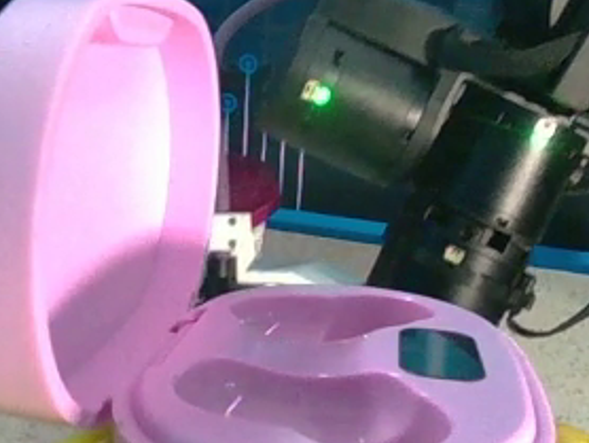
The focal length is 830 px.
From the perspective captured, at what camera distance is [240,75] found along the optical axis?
74.6cm

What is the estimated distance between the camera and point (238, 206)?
1.656ft

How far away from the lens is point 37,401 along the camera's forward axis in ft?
0.236

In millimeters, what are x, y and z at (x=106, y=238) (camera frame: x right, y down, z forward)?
(-21, 2, 92)

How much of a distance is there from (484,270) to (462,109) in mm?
62

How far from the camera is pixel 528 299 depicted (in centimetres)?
33.2

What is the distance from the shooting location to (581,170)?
320 mm

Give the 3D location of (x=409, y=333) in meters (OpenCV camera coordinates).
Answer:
(0.012, 0.012, 0.087)

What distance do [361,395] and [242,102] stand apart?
0.696 m

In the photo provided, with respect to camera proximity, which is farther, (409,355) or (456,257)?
(456,257)

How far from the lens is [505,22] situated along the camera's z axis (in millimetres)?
331

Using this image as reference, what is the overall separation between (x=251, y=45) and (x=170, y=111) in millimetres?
651

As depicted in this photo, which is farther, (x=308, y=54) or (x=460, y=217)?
(x=460, y=217)

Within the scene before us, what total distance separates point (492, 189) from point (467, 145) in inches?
0.79

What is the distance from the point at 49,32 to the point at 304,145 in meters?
0.244

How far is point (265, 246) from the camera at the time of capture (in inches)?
27.32

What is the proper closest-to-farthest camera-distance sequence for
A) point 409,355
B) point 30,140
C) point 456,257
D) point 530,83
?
point 30,140, point 409,355, point 530,83, point 456,257

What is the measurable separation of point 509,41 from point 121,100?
0.887 ft

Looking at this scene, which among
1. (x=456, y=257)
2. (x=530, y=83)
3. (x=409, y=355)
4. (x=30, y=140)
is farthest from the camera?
(x=456, y=257)

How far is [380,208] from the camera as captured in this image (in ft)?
2.512

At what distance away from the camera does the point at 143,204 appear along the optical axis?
0.321 feet

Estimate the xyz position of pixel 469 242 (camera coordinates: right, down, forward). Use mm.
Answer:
(67, 8, 313)

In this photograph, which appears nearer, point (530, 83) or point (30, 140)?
point (30, 140)
